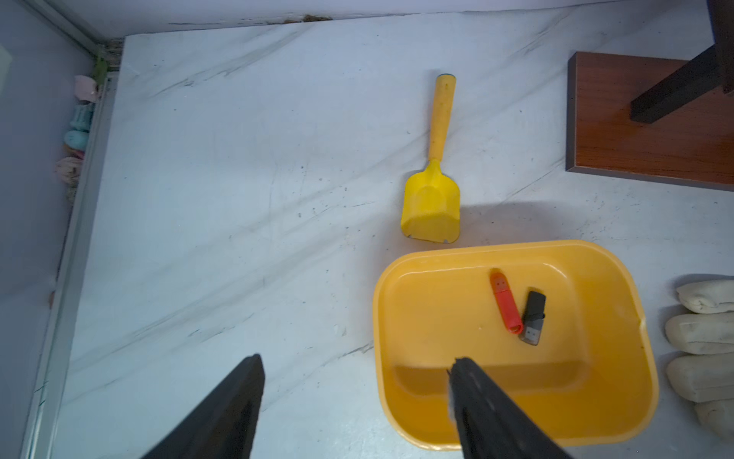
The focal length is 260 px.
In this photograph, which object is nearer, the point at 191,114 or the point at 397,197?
the point at 397,197

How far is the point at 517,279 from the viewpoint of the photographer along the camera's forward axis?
0.305 meters

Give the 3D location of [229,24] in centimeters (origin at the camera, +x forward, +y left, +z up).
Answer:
(40.4, 20.8, 29.7)

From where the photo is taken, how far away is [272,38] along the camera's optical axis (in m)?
0.390

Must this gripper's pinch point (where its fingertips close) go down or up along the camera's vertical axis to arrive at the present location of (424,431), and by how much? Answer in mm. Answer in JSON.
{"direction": "down", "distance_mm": 129}

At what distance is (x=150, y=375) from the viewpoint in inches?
12.57

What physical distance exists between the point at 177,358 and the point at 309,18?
1.583ft

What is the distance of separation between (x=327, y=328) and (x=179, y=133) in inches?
13.26

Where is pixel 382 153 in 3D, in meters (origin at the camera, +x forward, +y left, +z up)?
(0.348, -0.027, 0.092)

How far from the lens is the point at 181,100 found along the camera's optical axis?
0.384 meters

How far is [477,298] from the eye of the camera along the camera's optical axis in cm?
30.4

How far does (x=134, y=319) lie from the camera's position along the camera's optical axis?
0.333 metres

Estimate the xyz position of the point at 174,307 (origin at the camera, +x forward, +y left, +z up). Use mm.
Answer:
(332, 242, -98)

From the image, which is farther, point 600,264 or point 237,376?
point 600,264

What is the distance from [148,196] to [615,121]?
61.9 centimetres

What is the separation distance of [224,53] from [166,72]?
0.311 ft

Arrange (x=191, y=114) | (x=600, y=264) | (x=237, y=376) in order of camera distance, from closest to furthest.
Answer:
(x=237, y=376), (x=600, y=264), (x=191, y=114)

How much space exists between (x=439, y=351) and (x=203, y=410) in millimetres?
279

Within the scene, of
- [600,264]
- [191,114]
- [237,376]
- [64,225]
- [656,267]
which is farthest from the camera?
[64,225]

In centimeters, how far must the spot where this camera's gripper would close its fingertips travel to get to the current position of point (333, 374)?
24.0

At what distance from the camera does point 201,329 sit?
32.5cm

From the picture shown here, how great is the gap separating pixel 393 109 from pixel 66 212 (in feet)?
1.759

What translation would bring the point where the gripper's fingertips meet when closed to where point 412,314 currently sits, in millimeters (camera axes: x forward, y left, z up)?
(211, -59, -47)

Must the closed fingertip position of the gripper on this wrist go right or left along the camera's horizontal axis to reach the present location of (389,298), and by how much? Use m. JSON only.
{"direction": "right", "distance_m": 0.033}

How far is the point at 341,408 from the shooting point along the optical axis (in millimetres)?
297

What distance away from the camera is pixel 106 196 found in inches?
14.46

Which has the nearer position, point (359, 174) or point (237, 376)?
point (237, 376)
